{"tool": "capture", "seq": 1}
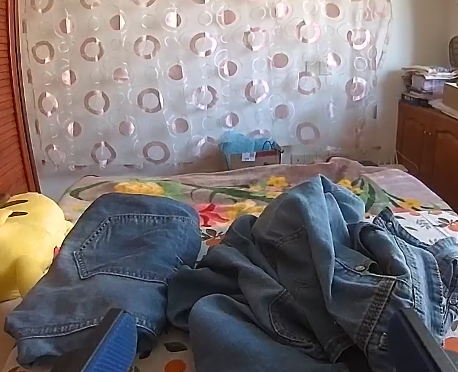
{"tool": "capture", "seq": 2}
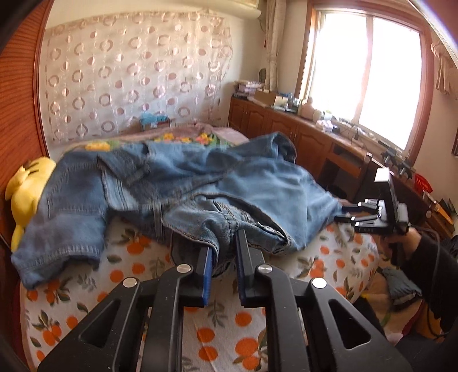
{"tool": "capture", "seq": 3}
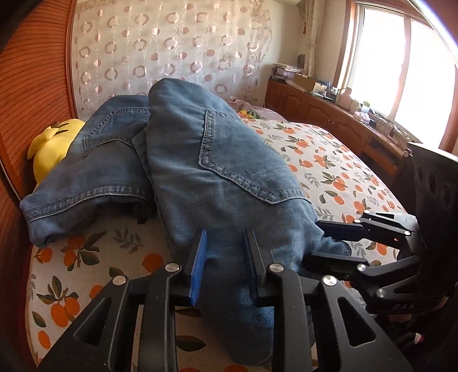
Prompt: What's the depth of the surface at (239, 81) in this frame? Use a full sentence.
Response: The z-distance from the camera to the surface at (239, 81) is 179 cm.

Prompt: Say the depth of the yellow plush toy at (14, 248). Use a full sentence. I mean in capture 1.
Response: The scene depth at the yellow plush toy at (14, 248) is 67 cm.

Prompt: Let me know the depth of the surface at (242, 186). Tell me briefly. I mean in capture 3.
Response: The surface at (242, 186) sits 13 cm from the camera.

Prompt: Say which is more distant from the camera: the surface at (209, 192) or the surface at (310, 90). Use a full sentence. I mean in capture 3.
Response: Seen from the camera, of the surface at (209, 192) and the surface at (310, 90) the further one is the surface at (310, 90).

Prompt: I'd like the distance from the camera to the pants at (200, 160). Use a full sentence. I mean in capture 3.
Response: The range from the camera to the pants at (200, 160) is 14 cm.

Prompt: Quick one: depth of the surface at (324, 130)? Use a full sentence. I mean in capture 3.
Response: In camera coordinates, the surface at (324, 130) has a depth of 48 cm.

